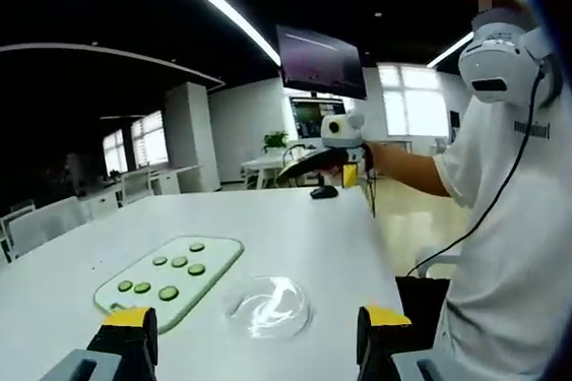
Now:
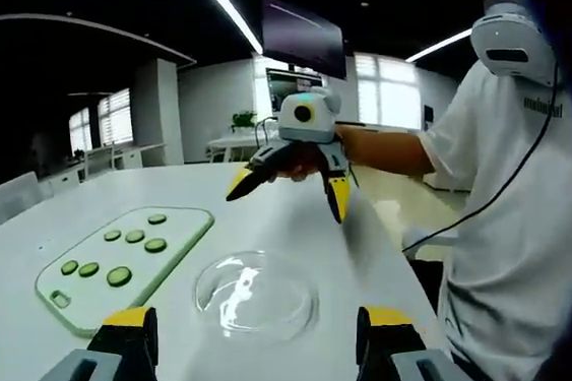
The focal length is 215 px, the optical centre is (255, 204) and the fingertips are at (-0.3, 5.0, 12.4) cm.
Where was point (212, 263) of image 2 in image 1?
[240, 282]
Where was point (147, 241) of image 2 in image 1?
[190, 266]
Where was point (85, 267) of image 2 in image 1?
[139, 286]
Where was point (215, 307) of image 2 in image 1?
[242, 316]
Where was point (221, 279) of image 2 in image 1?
[247, 294]
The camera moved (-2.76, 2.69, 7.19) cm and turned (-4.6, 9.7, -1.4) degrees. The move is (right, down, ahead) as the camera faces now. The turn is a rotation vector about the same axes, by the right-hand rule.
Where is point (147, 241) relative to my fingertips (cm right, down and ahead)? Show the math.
Match in image 1: (190, 266)
Lens distortion: too large to triangulate
Estimated depth: about 26.5 cm
Right of the camera: about -14.6 cm
Down from the camera: about 5.0 cm
Offset = (right, down, depth) - fingertips = (-14.6, 5.0, 26.5) - (-0.3, 5.0, 12.4) = (-14.3, 0.0, 14.1) cm
Between the fingers? no
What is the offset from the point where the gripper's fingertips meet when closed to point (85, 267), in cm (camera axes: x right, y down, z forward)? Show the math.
Match in image 1: (139, 286)
Lens distortion: too large to triangulate
Estimated depth: about 20.3 cm
Right of the camera: about -21.7 cm
Down from the camera: about 8.0 cm
Offset = (right, down, depth) - fingertips = (-21.7, 8.0, 20.3) - (-0.3, 5.0, 12.4) = (-21.4, 3.0, 7.9) cm
Between the fingers? no
